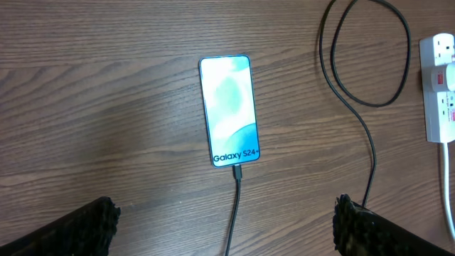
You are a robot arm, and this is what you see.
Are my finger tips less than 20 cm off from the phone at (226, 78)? no
